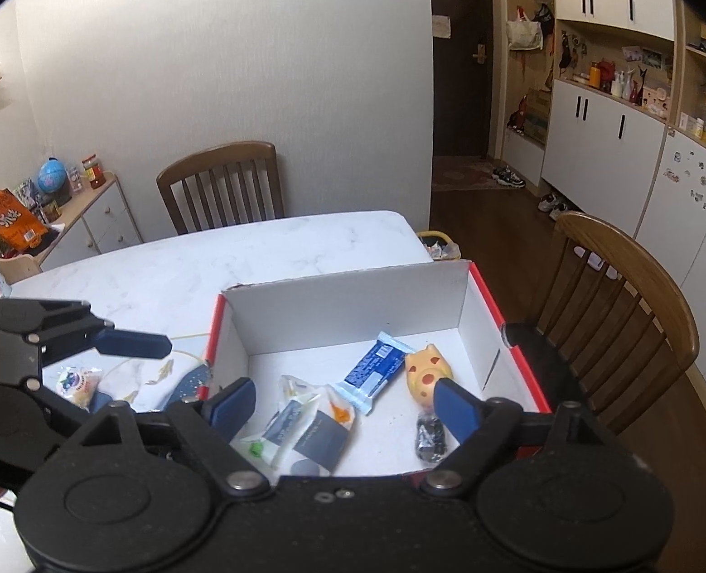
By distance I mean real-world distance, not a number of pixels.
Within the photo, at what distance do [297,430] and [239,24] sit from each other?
1211mm

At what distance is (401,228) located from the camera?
2.024ft

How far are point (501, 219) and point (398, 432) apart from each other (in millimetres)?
2126

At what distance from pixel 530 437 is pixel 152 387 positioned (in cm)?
44.7

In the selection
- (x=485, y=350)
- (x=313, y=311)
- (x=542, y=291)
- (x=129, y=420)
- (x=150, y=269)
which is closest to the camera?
(x=129, y=420)

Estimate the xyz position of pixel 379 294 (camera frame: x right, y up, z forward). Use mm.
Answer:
(29, -9, 375)

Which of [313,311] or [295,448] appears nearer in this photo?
[295,448]

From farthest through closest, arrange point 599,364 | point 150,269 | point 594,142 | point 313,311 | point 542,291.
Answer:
point 594,142 > point 599,364 > point 542,291 > point 150,269 > point 313,311

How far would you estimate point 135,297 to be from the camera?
52.4 centimetres

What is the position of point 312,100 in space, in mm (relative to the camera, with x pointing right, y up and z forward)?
(-139, 668, 1071)

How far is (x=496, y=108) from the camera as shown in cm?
252.4

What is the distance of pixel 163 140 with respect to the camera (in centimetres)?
105.4

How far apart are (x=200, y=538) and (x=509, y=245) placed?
2.113m

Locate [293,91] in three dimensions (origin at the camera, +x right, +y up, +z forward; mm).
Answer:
(-204, 694, 1038)

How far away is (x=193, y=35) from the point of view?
82.5 cm

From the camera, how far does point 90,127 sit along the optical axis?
3.030 feet

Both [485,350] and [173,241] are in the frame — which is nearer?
[485,350]

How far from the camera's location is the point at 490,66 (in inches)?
91.45

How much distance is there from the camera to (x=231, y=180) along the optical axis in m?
1.198

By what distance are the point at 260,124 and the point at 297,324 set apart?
0.992m

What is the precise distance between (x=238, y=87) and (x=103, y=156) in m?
0.633

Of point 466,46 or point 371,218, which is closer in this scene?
point 371,218

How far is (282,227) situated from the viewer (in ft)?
2.137
